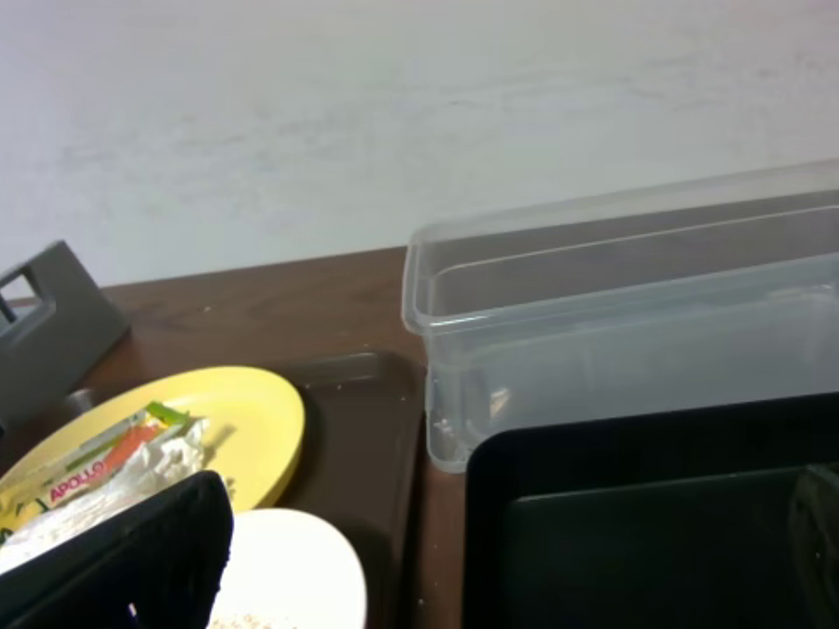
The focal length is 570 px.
Judged by distance to the camera, the brown tray @ (360, 387) versus the black tray @ (626, 525) is farther.
the on-screen vertical direction for getting the brown tray @ (360, 387) to the black tray @ (626, 525) is down
from the camera's view, the brown tray @ (360, 387) is, relative to the black tray @ (626, 525), on the left.
